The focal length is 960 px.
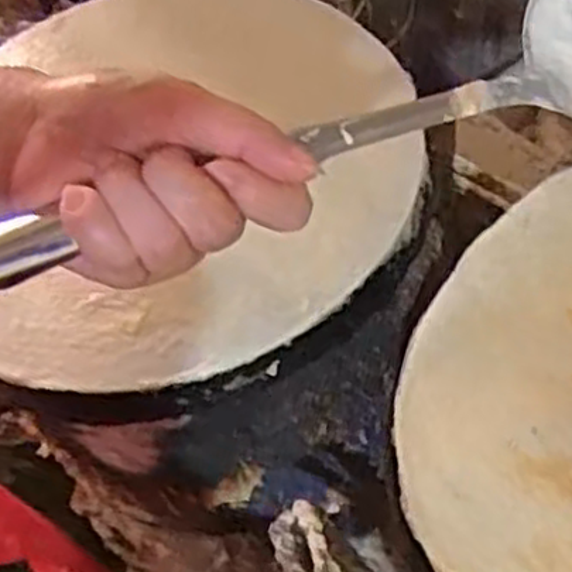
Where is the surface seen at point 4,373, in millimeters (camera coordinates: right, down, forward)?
(-176, 55, 633)

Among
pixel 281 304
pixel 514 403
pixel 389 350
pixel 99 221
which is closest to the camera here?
pixel 99 221

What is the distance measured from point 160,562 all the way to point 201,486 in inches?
5.26

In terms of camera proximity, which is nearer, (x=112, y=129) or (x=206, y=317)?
(x=112, y=129)

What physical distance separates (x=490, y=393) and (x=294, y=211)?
0.245m

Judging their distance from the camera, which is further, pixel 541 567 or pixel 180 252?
pixel 541 567

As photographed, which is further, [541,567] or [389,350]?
[389,350]

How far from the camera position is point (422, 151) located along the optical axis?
698mm

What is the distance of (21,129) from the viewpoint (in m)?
0.362

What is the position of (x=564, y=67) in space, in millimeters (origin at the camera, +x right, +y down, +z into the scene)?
(125, -99, 416)

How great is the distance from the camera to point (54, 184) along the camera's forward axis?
1.181 ft

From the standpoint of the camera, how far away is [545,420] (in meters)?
0.538

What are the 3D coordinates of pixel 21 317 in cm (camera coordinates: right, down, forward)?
(-17.1, 2.0, 65.3)

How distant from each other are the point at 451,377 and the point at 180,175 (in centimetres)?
27.7

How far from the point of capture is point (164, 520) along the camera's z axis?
827 millimetres

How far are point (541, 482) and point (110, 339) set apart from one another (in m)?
0.287

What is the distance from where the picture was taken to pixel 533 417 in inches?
21.31

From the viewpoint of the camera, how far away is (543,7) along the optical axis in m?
0.416

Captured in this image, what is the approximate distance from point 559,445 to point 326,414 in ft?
0.793

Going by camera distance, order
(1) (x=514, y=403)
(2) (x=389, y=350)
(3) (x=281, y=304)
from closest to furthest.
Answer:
1. (1) (x=514, y=403)
2. (3) (x=281, y=304)
3. (2) (x=389, y=350)

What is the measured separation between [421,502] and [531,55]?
25.2 centimetres

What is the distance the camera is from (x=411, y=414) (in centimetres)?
56.0

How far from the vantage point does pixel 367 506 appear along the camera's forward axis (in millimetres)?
914
